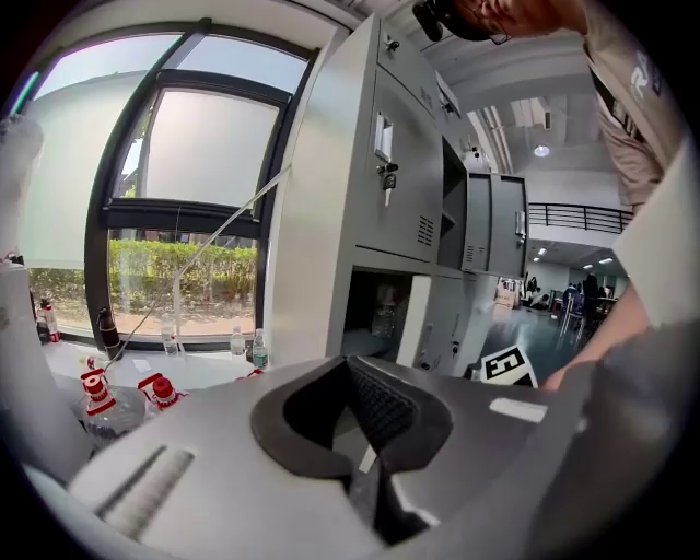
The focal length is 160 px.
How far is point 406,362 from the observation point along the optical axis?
1.436 feet

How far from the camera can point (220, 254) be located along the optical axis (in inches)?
27.45

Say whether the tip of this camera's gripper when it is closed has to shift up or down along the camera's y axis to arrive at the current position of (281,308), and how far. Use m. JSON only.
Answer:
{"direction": "down", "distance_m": 0.033}

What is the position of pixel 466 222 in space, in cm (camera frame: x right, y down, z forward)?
(47.6, -22.3, 55.7)

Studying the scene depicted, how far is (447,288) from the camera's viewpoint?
49.9cm

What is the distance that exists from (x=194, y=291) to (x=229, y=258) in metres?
0.249

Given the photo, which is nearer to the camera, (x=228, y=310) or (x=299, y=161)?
(x=299, y=161)

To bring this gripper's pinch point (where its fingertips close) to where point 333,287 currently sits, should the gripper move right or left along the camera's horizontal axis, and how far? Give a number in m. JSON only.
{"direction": "left", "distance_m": 0.029}

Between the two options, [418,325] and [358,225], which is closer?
[358,225]

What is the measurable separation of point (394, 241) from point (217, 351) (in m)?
0.987

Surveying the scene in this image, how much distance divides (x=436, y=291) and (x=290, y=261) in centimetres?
41.3

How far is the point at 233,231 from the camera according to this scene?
69.2cm

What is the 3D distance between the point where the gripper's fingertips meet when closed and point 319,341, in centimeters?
17.0

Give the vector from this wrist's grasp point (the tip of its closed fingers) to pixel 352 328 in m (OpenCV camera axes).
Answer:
(0.009, 0.105, 0.395)

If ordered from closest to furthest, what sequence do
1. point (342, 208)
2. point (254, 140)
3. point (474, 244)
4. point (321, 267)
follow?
point (342, 208)
point (321, 267)
point (474, 244)
point (254, 140)

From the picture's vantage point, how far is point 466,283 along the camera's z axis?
24.93 inches

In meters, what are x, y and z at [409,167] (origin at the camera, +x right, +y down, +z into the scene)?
(0.133, -0.236, 0.302)

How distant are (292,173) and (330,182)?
29.1 centimetres

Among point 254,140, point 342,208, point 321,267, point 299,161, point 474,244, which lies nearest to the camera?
point 342,208

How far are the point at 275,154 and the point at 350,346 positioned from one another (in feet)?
3.222

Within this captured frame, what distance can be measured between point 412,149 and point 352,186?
219mm

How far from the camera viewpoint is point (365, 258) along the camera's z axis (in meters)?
0.269

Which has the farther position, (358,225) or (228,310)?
(228,310)

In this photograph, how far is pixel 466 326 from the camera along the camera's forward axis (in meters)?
0.765

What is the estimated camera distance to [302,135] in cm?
43.4

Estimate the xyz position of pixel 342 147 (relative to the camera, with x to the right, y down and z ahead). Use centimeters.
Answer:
(-0.7, -22.4, 23.7)

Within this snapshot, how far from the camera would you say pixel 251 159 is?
2.267 ft
